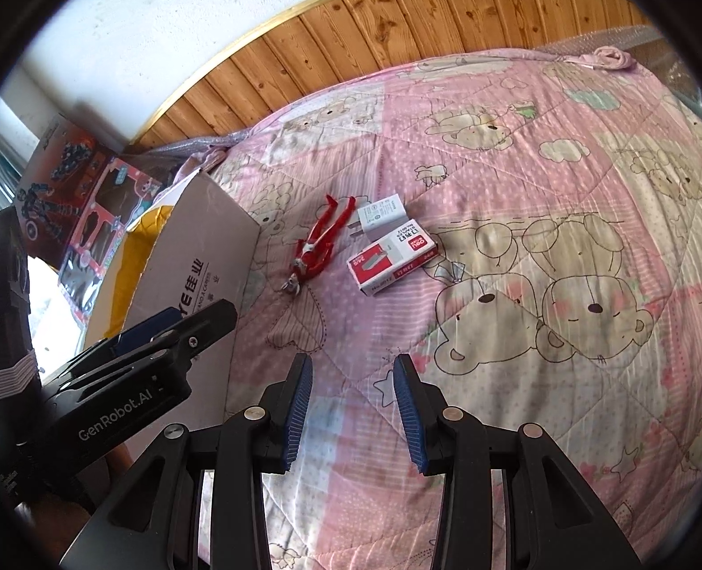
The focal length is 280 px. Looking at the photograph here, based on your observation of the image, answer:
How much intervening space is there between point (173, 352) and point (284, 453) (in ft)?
0.18

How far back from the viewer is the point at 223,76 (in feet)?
1.48

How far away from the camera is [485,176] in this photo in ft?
0.77

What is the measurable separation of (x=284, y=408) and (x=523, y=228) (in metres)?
0.22

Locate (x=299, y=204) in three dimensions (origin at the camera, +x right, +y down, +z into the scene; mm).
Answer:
(-64, -102, 333)

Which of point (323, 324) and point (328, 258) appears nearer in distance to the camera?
point (323, 324)

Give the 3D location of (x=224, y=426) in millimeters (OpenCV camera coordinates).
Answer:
(-38, 42, 67)

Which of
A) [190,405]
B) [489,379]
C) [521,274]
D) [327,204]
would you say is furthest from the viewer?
[327,204]

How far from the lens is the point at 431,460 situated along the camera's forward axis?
6.1 centimetres

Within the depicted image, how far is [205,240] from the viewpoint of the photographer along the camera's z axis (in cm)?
25.5

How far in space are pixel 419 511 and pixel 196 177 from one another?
14.31 inches

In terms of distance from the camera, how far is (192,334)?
116mm

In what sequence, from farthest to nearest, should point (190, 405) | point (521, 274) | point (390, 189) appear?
point (390, 189)
point (190, 405)
point (521, 274)

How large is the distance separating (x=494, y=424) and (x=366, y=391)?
0.10 meters

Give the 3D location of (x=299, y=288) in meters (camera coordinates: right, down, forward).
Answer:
(-0.049, 0.003, 0.260)

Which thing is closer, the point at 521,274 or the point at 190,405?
the point at 521,274

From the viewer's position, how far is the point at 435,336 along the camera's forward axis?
0.19m

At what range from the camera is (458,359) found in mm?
173

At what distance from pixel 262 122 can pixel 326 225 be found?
0.47 meters

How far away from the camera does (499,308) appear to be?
0.574 feet

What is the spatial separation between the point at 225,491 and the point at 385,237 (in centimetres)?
21.6

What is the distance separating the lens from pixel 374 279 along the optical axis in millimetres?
214

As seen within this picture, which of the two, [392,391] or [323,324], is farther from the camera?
[323,324]
